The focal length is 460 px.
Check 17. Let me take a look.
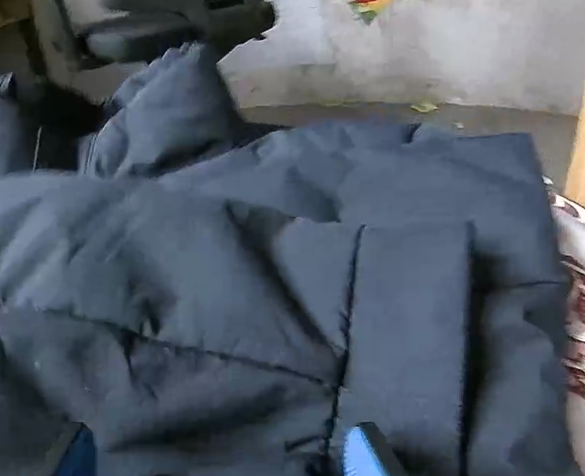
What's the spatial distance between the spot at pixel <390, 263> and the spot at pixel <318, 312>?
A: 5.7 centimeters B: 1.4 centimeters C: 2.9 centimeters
C
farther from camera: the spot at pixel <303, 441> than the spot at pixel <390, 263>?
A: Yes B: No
B
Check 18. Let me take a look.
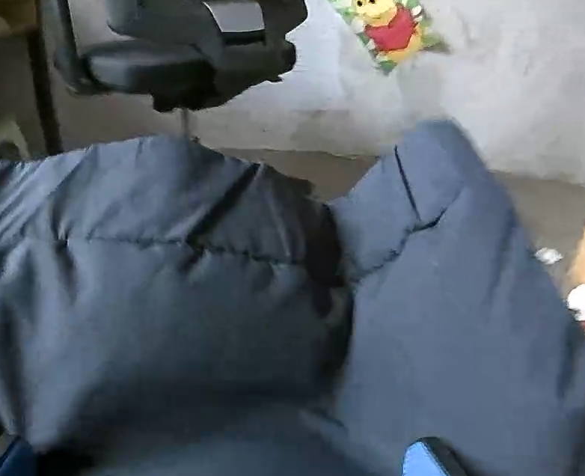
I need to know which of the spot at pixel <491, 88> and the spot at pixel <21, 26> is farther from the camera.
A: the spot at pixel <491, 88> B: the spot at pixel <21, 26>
A
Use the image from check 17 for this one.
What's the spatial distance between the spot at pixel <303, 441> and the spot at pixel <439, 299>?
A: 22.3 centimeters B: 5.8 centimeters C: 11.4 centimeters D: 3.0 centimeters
B
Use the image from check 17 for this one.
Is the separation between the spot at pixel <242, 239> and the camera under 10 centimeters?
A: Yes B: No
B
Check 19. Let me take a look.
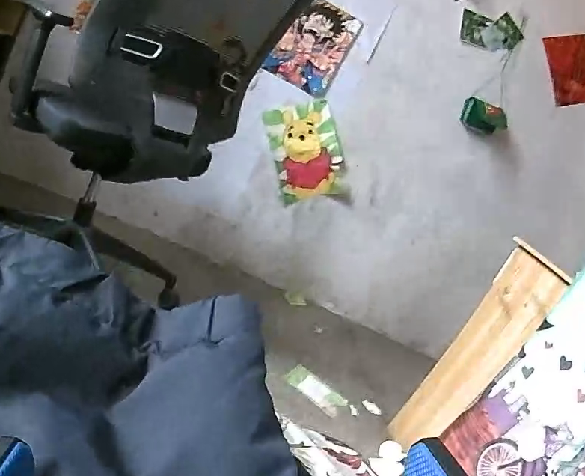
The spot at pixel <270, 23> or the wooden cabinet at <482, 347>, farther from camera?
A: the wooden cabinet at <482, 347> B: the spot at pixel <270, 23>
A
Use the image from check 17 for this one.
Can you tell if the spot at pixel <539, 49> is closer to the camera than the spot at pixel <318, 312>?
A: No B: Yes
A
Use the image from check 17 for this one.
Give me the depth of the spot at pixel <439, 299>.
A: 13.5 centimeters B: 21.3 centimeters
A
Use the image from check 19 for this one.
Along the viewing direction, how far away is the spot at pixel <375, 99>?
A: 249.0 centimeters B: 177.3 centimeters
B
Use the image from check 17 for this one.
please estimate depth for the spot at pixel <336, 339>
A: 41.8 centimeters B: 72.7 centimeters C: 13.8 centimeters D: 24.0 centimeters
C
